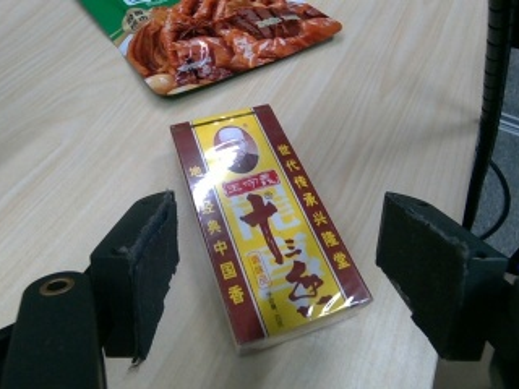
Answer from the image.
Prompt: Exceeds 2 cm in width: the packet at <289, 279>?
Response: yes

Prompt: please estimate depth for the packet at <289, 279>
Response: Roughly 14.7 cm.

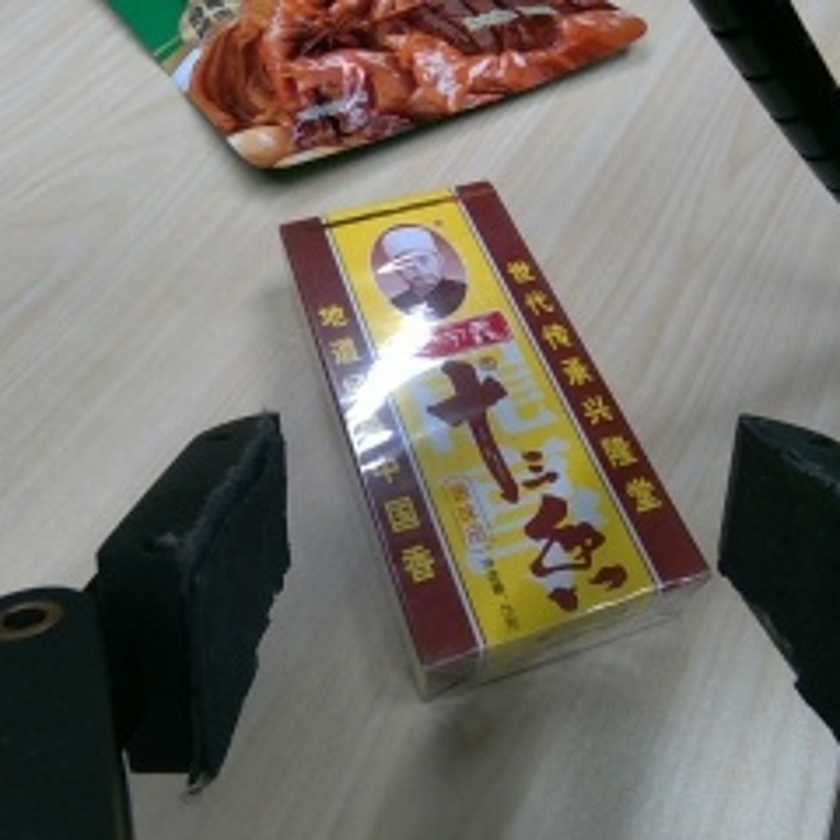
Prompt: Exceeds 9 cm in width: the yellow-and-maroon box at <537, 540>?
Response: no

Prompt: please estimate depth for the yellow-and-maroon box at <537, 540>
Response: Roughly 14.8 cm.

